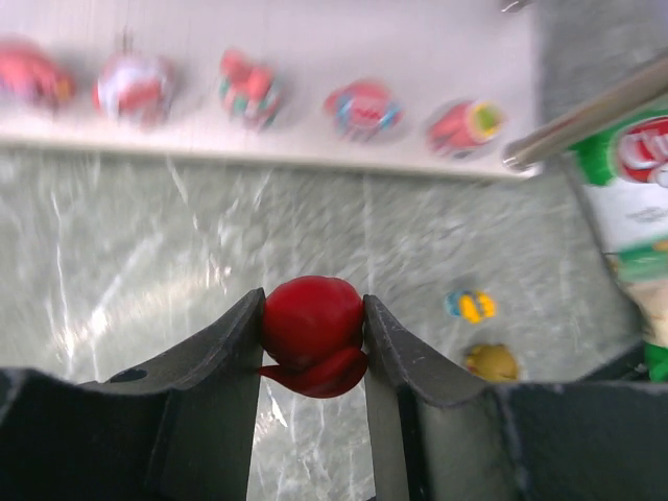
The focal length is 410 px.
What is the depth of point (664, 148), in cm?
38.5
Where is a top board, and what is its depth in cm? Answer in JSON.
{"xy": [442, 54], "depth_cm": 37.7}
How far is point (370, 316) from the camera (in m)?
0.121
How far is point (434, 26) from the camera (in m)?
0.379
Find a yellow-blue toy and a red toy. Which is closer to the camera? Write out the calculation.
Yellow-blue toy: pixel (474, 307), depth ≈ 37.7 cm
Red toy: pixel (314, 313), depth ≈ 12.0 cm
Depths: 12.0 < 37.7
Answer: red toy
